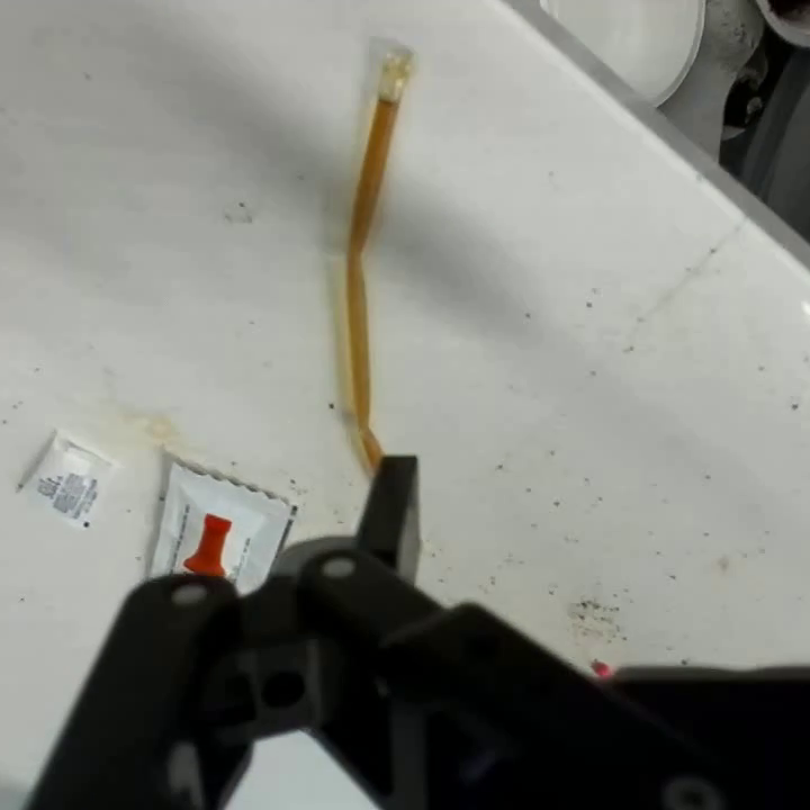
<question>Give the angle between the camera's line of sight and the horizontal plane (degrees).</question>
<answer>57</answer>
